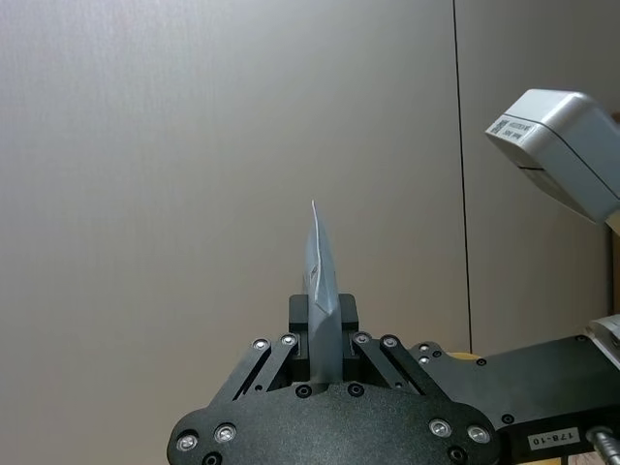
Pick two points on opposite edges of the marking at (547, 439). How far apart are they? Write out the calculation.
Real size ≈ 2.1 cm
Edge pixels: (529, 443), (579, 434)
Size in the image = sqrt((579 - 529)^2 + (443 - 434)^2) = 51 px
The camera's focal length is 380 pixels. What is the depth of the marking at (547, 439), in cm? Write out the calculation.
Distance = focal length * real size / size in the image = 380 * 2.1 / 51 = 15.6 cm
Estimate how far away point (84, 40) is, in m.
0.361
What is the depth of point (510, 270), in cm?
67.2
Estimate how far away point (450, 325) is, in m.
0.608
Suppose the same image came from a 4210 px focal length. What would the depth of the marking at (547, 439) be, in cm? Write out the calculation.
Distance = focal length * real size / size in the image = 4210 * 2.1 / 51 = 173.4 cm
